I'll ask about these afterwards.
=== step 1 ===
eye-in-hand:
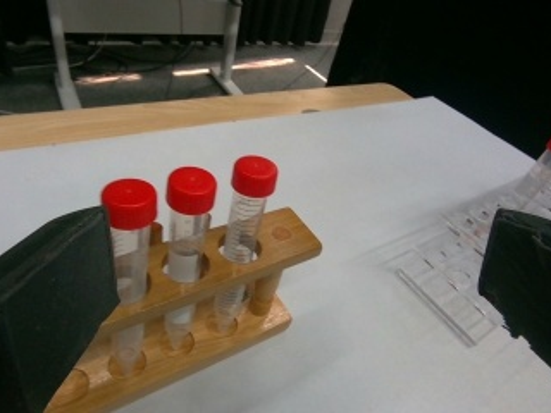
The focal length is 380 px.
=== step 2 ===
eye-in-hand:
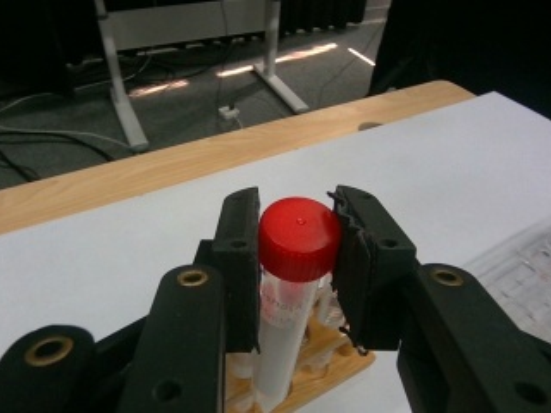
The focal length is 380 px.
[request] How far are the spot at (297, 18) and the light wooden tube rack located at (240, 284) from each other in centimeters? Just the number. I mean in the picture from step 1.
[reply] 260.3
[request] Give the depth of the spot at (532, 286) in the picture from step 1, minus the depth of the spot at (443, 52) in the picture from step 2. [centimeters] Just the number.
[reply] -139.0
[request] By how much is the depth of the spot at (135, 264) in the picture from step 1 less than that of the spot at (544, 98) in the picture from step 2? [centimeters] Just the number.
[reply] 95.0
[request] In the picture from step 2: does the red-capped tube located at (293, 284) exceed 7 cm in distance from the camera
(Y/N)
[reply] Y
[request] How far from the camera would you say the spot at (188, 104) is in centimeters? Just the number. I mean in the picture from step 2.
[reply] 172.0
